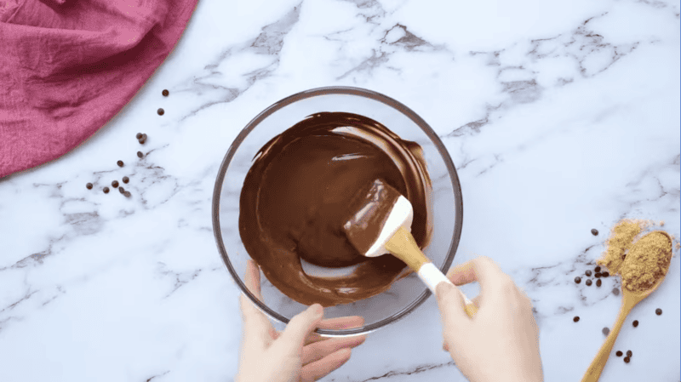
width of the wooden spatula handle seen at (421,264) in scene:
1.5 centimetres.
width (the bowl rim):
21.2 centimetres.
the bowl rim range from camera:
55.7 centimetres.
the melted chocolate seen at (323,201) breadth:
17.4 centimetres.
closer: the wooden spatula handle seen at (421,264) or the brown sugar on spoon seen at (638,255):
The wooden spatula handle.
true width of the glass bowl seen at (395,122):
22.0 centimetres.
